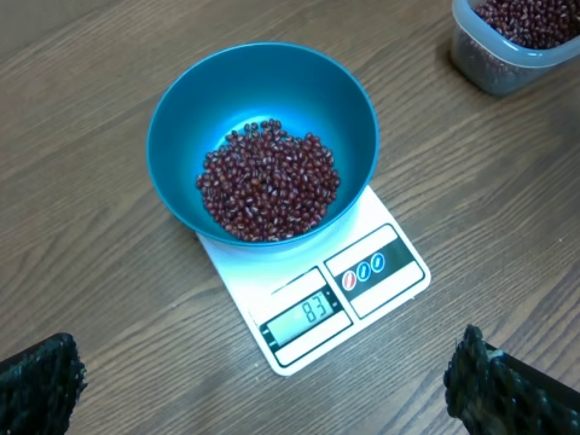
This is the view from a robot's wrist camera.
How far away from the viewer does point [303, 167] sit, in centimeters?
About 32.7 cm.
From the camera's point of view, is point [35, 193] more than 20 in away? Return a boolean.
False
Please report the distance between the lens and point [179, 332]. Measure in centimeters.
About 33.2 cm from the camera.
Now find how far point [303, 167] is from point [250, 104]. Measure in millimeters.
Estimated: 77 mm.
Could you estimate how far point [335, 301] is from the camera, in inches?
The camera is 12.7 in from point [335, 301].
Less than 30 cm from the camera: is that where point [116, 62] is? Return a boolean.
False
